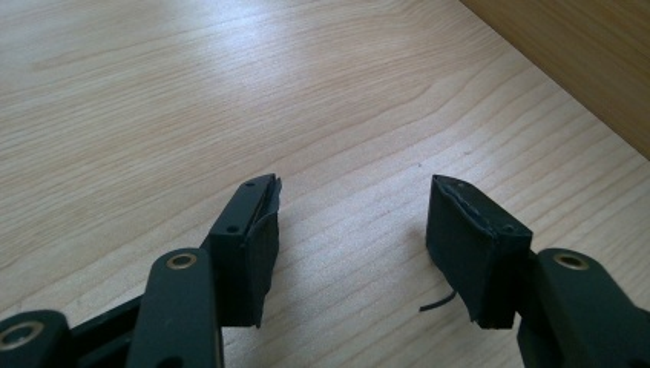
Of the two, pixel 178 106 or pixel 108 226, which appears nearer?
pixel 108 226

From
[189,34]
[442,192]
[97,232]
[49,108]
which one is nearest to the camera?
[442,192]

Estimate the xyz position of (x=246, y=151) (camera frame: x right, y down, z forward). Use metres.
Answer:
(-0.030, -0.013, 0.128)

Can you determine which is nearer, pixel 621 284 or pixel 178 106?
pixel 621 284

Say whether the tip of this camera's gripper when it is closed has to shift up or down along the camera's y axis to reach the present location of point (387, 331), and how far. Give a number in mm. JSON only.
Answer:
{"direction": "down", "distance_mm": 36}

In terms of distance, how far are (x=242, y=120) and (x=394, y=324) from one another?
0.309 ft

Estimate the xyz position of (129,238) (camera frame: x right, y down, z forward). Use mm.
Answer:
(-66, 18, 111)

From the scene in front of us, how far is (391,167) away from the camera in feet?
0.408

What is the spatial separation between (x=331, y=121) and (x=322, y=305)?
71 millimetres

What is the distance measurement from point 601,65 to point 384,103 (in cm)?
8.6

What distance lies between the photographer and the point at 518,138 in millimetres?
131

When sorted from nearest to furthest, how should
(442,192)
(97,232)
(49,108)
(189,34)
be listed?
(442,192), (97,232), (49,108), (189,34)

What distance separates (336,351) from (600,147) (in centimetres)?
12.6

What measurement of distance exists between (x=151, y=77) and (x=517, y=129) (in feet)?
0.518

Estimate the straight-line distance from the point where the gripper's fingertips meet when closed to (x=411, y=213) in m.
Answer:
0.021

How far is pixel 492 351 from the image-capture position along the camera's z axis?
0.094 metres

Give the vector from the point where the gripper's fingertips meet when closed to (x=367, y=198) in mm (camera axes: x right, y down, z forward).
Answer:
(5, -2, 5)

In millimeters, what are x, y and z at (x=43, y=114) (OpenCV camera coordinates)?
(-117, -29, 138)

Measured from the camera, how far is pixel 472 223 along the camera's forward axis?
7.2 centimetres

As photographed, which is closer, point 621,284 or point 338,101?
point 621,284

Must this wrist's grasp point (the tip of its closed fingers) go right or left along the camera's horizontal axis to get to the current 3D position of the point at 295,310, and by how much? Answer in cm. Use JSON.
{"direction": "left", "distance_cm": 1.9}

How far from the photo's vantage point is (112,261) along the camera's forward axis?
10.8cm

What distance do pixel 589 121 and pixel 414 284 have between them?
103 millimetres

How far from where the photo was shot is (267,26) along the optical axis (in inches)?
6.48

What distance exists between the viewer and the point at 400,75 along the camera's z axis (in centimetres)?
14.7

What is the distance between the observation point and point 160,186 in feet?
0.397

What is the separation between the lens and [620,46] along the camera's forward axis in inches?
4.85
